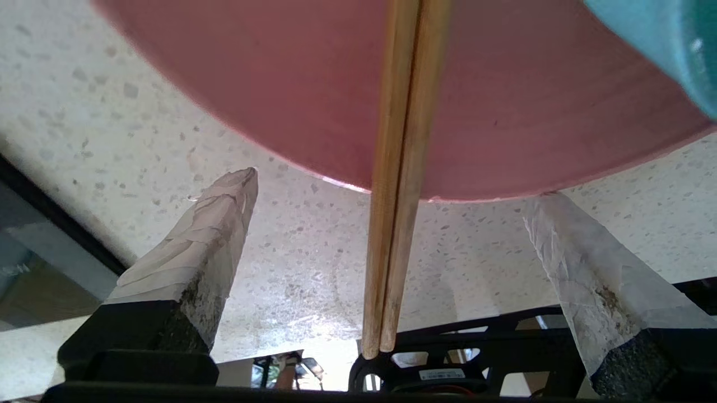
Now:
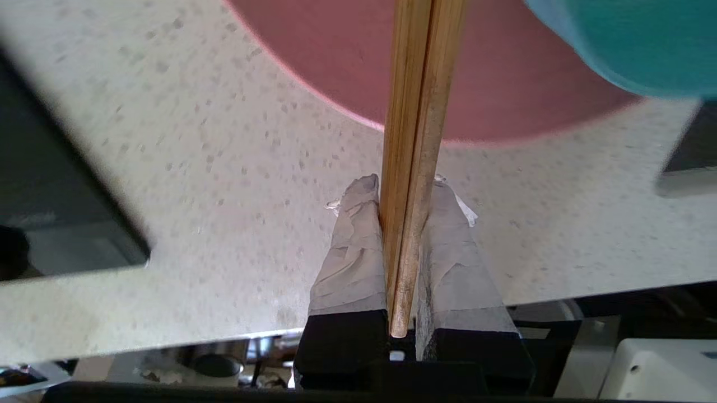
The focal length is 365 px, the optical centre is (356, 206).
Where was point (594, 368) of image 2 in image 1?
hidden
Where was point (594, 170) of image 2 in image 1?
[656, 170]
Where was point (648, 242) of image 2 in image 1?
[704, 237]
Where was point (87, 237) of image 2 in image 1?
[73, 282]
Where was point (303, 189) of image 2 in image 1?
[317, 214]
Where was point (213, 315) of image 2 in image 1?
[225, 338]
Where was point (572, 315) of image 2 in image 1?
hidden
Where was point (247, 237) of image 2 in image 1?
[256, 266]
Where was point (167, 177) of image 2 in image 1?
[155, 213]
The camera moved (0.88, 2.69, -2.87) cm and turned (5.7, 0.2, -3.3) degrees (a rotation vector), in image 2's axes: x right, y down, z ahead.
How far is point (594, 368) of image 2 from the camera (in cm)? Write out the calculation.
In image 1: hidden, so can't triangulate
Depth ~ 36.3 cm
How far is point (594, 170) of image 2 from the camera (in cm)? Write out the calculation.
In image 1: (656, 170)
Lens distortion: small
Corrected for the turn = (656, 170) rotated by (-5.7, -0.2, 3.3) degrees = (654, 224)
Disparity in x = 654 - 594 = 60 px
Pixels from centre = 654 - 356 = 298 px
Depth = (focal length * move right - pixels from centre * move ahead) / disparity = (365 * 0.88 - 298 * (-2.87)) / 60 = (321.2 - (-855.26)) / 60 = 1176.46 / 60 = 19.6 cm
